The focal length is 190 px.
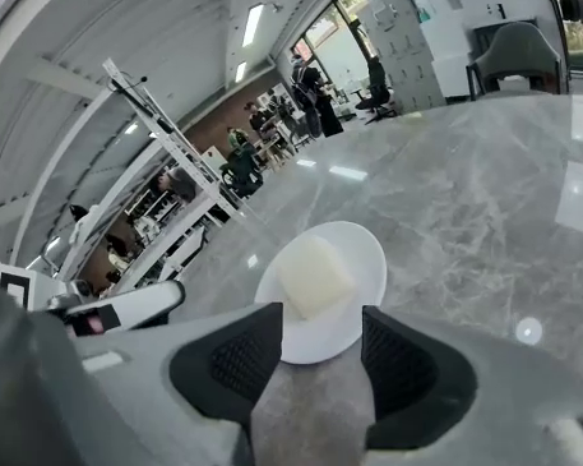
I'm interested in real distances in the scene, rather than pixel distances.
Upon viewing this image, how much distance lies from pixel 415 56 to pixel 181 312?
3.200 meters

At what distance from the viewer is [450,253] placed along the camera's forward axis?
0.395 feet

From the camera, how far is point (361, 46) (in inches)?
100.21

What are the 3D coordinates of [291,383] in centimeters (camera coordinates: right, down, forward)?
(-0.4, 12.3, 14.0)

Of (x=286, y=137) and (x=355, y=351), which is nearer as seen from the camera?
(x=355, y=351)

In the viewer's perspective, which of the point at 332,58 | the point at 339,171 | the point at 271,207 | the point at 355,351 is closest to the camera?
the point at 355,351

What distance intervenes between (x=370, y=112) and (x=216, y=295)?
12.961 feet

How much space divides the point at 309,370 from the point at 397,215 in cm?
16.8

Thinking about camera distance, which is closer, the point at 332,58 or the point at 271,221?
the point at 271,221

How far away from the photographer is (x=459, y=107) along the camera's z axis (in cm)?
21.9

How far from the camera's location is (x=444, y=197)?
0.153 metres

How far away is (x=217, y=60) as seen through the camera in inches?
120.98

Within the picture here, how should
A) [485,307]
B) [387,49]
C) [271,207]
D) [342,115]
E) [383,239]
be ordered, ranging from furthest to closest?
[342,115], [387,49], [271,207], [383,239], [485,307]

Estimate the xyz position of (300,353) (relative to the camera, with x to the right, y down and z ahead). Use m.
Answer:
(0.005, 0.100, 0.150)

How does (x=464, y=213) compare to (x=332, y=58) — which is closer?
(x=464, y=213)

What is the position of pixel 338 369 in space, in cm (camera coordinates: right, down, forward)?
(3.1, 10.1, 12.5)

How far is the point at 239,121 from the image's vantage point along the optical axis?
466.2 cm

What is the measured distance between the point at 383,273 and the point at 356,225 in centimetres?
6.6

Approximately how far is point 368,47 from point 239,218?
13.842 feet

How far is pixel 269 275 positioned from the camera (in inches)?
9.51

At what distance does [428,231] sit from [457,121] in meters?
0.225

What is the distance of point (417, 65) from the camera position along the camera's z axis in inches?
64.43

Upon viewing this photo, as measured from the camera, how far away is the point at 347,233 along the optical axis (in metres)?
0.206
